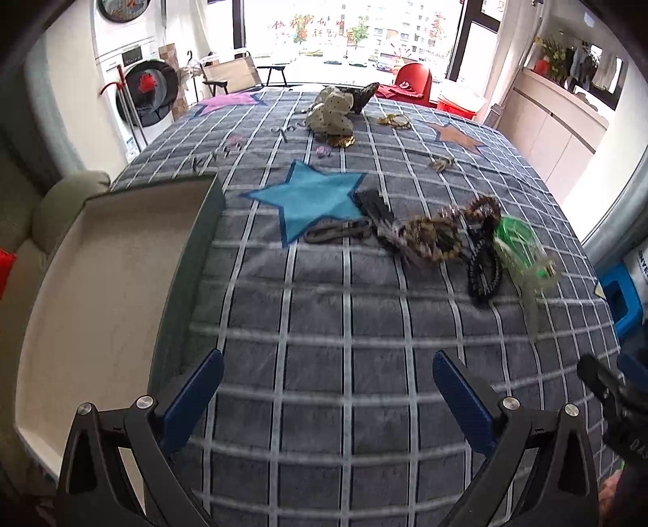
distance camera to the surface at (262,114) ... 368 mm
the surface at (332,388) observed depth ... 145 mm
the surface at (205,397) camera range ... 86 mm
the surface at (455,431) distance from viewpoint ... 129 mm
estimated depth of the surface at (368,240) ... 211 mm
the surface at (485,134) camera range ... 421 mm
